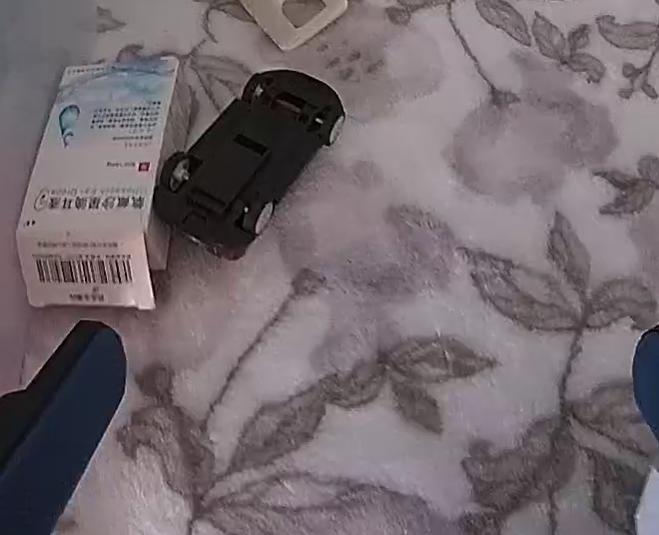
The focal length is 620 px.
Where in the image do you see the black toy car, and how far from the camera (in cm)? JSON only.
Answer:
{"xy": [253, 162], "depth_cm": 18.3}

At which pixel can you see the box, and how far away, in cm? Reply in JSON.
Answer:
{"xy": [98, 182], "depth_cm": 17.1}

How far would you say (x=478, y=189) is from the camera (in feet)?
0.660

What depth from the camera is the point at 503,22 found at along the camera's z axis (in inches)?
9.35

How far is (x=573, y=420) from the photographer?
0.546 ft

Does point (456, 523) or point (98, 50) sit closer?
point (456, 523)

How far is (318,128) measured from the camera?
7.64 inches

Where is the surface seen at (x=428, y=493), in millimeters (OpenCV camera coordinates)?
(26, 63, 159)

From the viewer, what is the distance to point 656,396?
93 millimetres

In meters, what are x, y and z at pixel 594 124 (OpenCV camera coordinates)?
(0.101, -0.052, 0.214)

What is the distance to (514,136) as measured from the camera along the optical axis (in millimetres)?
211

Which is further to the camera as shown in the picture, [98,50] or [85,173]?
[98,50]

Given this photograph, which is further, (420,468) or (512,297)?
(512,297)

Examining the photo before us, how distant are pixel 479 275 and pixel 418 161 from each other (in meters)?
0.046

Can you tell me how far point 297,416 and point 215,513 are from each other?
0.036 metres

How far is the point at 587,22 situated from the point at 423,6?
0.249 ft

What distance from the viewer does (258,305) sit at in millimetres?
183

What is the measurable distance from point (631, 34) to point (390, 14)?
112mm

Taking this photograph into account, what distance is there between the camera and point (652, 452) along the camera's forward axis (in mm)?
161
